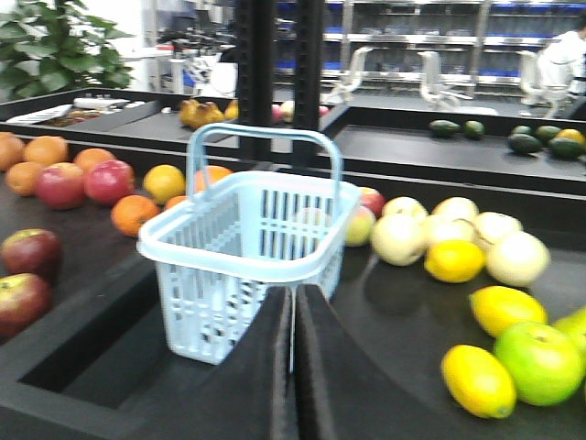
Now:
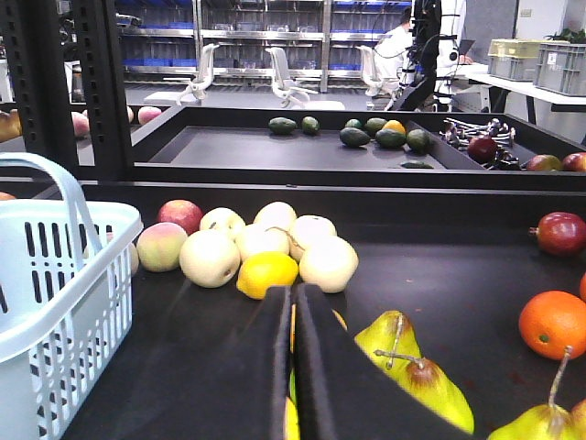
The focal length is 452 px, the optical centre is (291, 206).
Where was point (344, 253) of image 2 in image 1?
[536, 249]
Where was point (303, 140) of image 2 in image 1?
[466, 144]
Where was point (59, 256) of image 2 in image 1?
[284, 219]
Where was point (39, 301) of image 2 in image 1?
[262, 254]
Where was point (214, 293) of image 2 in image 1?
[400, 271]
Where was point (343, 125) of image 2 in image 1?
[509, 131]
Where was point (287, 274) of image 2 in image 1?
[476, 263]
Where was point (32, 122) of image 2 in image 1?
[246, 112]
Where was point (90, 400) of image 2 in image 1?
hidden
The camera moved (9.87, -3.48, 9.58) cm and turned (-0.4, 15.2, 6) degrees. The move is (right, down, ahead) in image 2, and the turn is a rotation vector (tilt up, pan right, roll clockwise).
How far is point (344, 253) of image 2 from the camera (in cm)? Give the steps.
Same point in image 1: (536, 249)
Lens distortion: small
Corrected for the turn = (536, 249) rotated by (0.4, -15.2, -6) degrees = (400, 224)
Shift in x = 400 − 344 = 56 px
Pixels from centre = 400 − 291 = 109 px
Depth = (focal length × move right − pixels from centre × move ahead) / shift = (452 × 9.87 − 109 × 9.58) / 56 = (4461.24 − 1044.22) / 56 = 3417.02 / 56 = 61.0 cm
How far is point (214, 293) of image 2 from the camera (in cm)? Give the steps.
Same point in image 1: (400, 271)
Lens distortion: small
Corrected for the turn = (400, 271) rotated by (0.4, -15.2, -6) degrees = (284, 261)
Shift in x = 284 − 214 = 70 px
Pixels from centre = 284 − 291 = -7 px
Depth = (focal length × move right − pixels from centre × move ahead) / shift = (452 × 9.87 − (-7) × 9.58) / 70 = (4461.24 − (-67.06)) / 70 = 4528.3 / 70 = 64.7 cm
